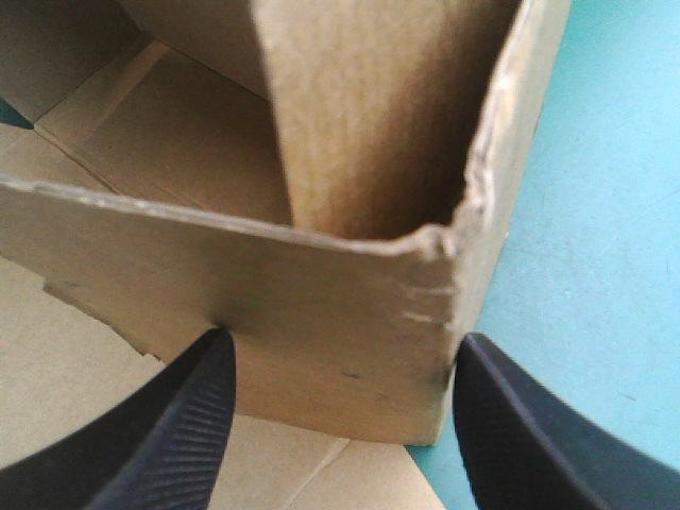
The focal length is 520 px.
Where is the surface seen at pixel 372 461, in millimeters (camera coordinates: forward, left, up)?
(207, -13, -91)

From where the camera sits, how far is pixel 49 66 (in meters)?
0.32

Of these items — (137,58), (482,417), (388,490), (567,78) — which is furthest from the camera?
(137,58)

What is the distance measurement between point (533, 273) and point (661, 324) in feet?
0.18

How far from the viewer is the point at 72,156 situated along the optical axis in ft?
1.02

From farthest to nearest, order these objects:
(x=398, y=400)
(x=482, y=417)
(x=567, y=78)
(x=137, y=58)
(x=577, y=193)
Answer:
(x=137, y=58) → (x=567, y=78) → (x=577, y=193) → (x=398, y=400) → (x=482, y=417)

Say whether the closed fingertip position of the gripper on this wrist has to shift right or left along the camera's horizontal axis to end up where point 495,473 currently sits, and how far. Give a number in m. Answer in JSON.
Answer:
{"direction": "right", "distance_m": 0.027}

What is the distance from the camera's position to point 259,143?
30.1cm

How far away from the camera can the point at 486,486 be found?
10.0 centimetres

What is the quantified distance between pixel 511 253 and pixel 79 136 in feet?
0.84

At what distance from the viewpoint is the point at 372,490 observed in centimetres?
20.2

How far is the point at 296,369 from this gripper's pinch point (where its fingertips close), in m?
0.02

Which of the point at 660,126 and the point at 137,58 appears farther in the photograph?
the point at 137,58

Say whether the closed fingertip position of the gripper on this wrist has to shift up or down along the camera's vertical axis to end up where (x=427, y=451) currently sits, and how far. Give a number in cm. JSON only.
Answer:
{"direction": "down", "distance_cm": 5.4}

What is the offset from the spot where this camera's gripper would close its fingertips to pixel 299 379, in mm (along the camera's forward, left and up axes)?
(22, 12, -9)

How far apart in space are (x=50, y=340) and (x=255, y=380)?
0.14 meters

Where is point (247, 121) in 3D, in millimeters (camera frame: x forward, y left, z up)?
(311, 54, 64)

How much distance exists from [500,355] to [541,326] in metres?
0.14

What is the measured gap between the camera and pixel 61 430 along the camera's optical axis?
0.745ft

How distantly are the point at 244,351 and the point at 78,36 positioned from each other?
28.2 cm

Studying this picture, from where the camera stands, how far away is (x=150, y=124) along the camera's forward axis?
0.32 metres

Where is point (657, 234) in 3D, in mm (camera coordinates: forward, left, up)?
(248, -149, -2)

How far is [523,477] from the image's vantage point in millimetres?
82

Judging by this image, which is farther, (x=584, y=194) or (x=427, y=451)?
(x=584, y=194)

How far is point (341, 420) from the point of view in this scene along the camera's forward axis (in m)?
0.18

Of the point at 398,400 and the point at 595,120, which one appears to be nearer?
the point at 398,400

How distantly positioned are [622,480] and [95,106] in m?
0.34
